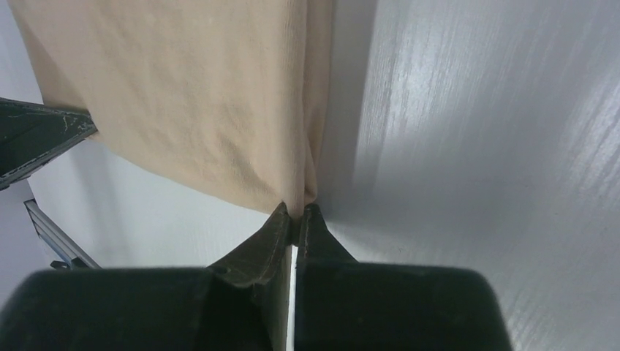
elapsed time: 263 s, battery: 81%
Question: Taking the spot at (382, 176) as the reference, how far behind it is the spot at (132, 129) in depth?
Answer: ~0.092 m

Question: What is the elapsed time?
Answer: 263 s

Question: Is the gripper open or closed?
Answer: Closed, pinching fabric

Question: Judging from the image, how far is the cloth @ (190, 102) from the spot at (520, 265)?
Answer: ~0.162 m

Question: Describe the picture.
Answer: A dark gripper pinches the edge of a beige cloth above a pale, slightly shiny surface, with another dark object touching the cloth at the left.

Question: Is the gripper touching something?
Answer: Yes, its fingertips are pinching the edge of a piece of fabric.

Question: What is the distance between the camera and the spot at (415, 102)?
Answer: ~0.104 m

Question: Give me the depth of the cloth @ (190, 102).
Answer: ~0.166 m

